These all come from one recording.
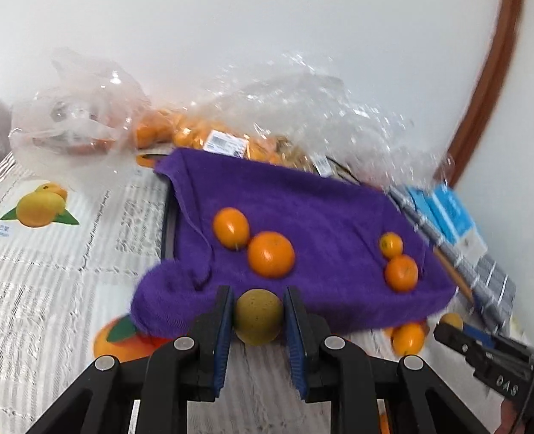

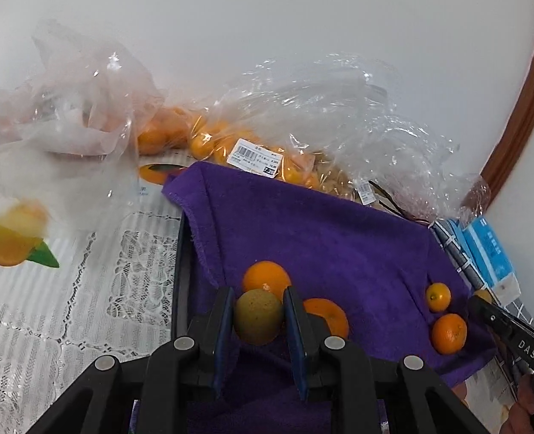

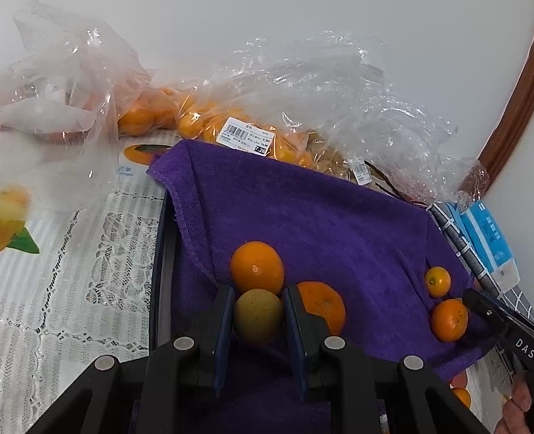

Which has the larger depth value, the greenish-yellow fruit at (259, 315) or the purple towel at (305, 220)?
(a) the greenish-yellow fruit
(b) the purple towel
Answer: (b)
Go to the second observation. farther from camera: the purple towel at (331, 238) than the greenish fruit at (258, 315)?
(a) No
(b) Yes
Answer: (b)
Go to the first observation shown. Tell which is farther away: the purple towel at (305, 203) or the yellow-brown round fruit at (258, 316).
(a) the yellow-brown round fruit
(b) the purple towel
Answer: (b)
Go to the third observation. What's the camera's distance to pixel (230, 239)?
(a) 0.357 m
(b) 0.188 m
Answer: (b)
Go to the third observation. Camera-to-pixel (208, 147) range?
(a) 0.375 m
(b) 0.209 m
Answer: (b)
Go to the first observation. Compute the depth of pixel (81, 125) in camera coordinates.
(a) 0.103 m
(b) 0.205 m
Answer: (b)
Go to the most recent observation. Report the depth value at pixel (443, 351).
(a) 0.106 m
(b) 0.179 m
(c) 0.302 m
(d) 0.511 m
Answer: (b)
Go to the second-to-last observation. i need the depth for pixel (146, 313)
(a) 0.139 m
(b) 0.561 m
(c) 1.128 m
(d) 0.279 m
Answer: (a)
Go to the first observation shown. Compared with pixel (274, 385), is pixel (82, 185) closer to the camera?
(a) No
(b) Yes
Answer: (a)
